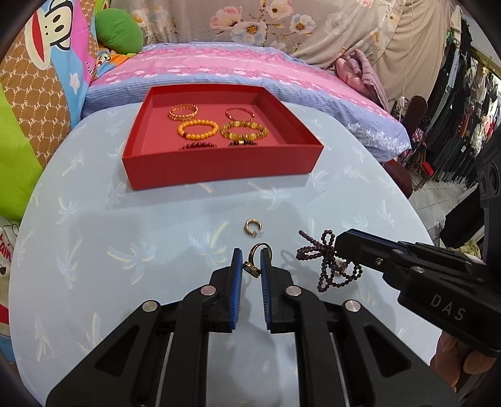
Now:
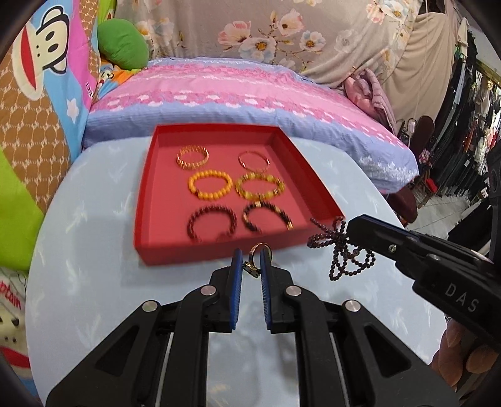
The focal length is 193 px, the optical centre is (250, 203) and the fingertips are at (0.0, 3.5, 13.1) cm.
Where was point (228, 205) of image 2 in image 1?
[213, 142]
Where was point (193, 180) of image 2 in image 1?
[183, 127]
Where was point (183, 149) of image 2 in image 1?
[175, 107]
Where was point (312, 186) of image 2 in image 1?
[294, 129]
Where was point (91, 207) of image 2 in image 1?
[87, 154]
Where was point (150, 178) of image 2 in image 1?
[143, 125]
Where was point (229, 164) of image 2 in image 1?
[216, 117]
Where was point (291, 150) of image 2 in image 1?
[276, 105]
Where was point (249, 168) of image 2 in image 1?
[235, 119]
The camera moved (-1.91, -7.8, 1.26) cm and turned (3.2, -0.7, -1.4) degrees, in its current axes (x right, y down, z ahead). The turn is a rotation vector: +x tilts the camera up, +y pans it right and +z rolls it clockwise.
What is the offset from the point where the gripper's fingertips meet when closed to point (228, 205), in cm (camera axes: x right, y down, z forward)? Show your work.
Same point in image 1: (213, 142)
Lens distortion: too large to triangulate
Estimated depth ≈ 26.8 cm
Right of the camera = (x - centre x) · depth / focal length = (228 - 250) · 26.8 / 193 = -3.1 cm
Down from the camera = (y - centre y) · depth / focal length = (205 - 203) · 26.8 / 193 = 0.3 cm
Offset = (right, down, depth) - fingertips = (-3.1, 0.3, 26.8) - (0.0, 3.5, 13.1) = (-3.1, -3.2, 13.7) cm
Between the fingers? no
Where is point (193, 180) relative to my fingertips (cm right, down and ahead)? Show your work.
Same point in image 1: (183, 127)
Lens distortion: too large to triangulate
Estimated depth ≈ 28.3 cm
Right of the camera ≈ -8.6 cm
Down from the camera ≈ -3.5 cm
Offset = (right, down, depth) - fingertips = (-8.6, -3.5, 28.3) - (0.0, 3.5, 13.1) = (-8.6, -7.0, 15.2) cm
Between the fingers? no
